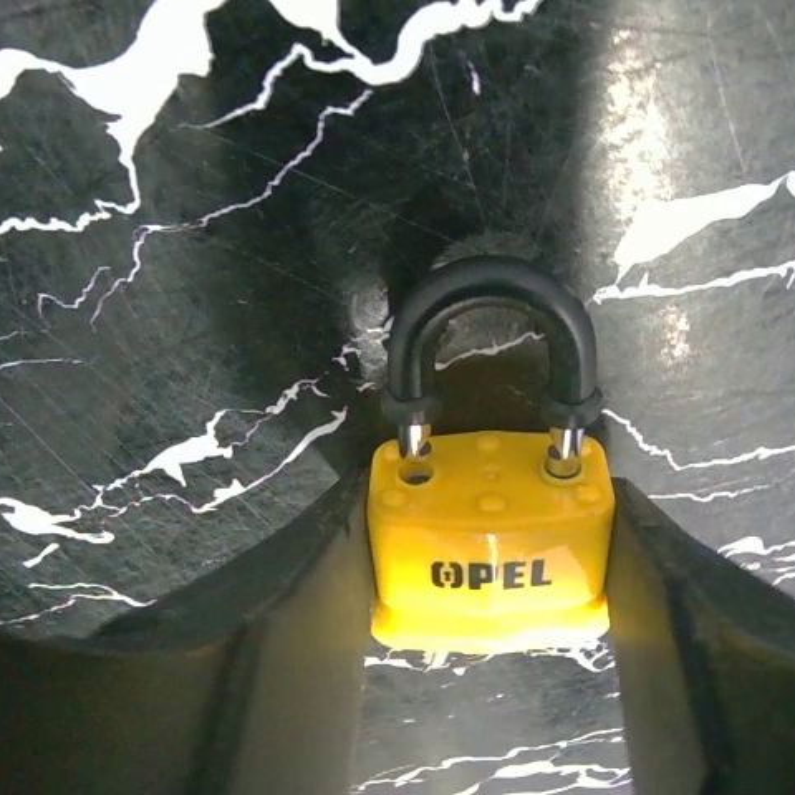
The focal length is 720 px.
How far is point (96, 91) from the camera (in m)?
0.09
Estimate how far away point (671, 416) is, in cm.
14.5
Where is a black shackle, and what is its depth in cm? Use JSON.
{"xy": [487, 280], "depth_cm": 10.9}
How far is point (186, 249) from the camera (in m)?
0.11
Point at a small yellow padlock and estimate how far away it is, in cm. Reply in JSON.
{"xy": [487, 501], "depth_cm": 12.7}
